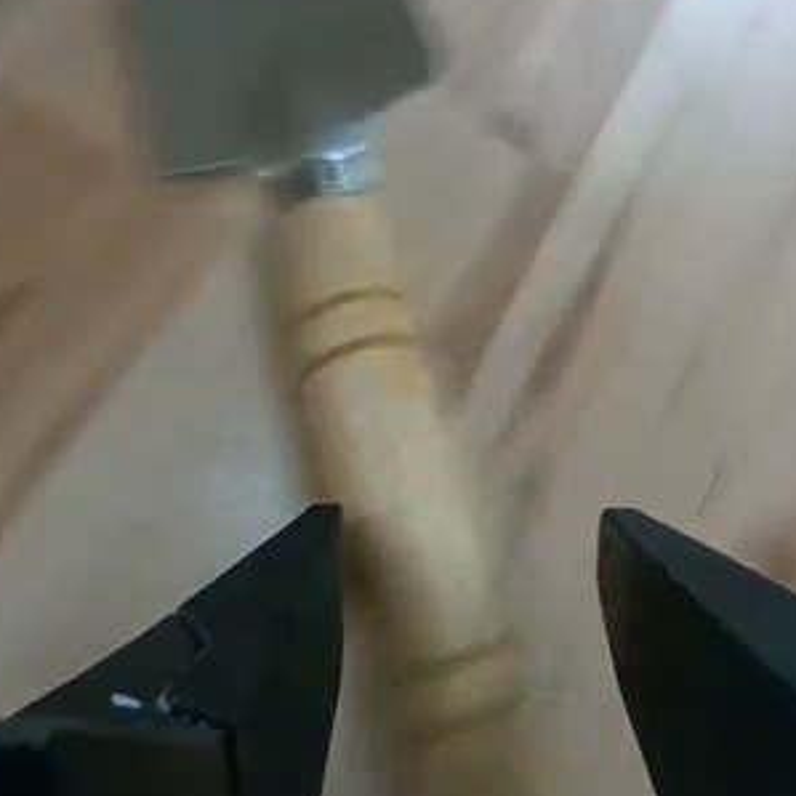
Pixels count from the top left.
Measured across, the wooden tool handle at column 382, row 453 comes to 2.0 cm.
